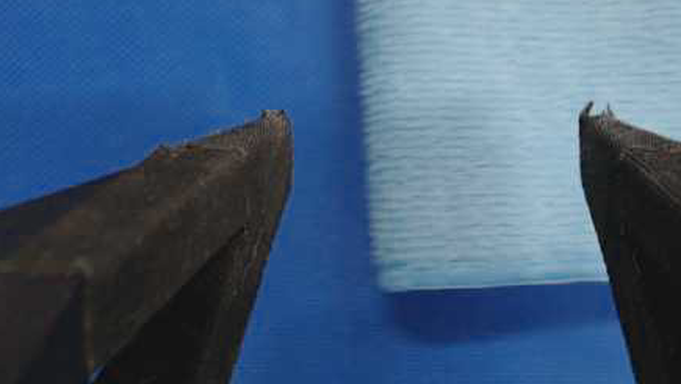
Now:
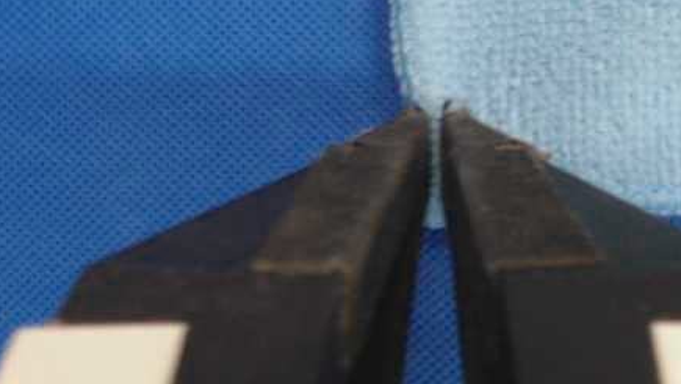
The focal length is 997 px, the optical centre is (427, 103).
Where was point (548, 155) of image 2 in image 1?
moved
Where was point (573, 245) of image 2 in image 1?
on the gripper
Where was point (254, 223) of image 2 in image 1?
on the gripper
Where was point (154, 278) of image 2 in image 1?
on the gripper
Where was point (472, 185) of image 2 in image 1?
on the gripper
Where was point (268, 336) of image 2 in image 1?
on the gripper
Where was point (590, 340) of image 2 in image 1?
on the gripper
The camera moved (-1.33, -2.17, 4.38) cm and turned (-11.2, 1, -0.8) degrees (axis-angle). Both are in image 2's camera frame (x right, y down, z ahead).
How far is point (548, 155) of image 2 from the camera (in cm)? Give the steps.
Same point in image 1: it moved, so can't triangulate
Depth ≈ 15.9 cm
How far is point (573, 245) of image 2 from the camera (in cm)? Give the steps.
Same point in image 1: it moves with the camera, so can't triangulate
Depth ≈ 9.7 cm
